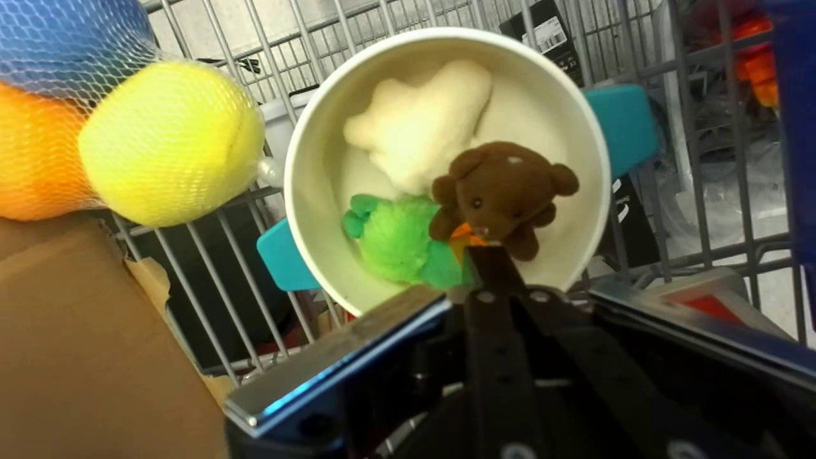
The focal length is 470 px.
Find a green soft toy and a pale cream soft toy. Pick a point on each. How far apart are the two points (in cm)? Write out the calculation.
Green soft toy: pixel (409, 259), depth ≈ 21.6 cm
Pale cream soft toy: pixel (412, 129), depth ≈ 20.2 cm
Offset across the image ≈ 5.7 cm
Depth offset = 21.6 − 20.2 = 1.4 cm
Distance = √(offset across the image² + depth offset²) = √(5.7² + 1.4²) = 5.9 cm
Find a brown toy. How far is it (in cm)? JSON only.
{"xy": [497, 190], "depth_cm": 16.3}
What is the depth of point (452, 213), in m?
0.19
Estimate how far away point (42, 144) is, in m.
0.20
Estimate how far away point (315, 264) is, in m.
0.20
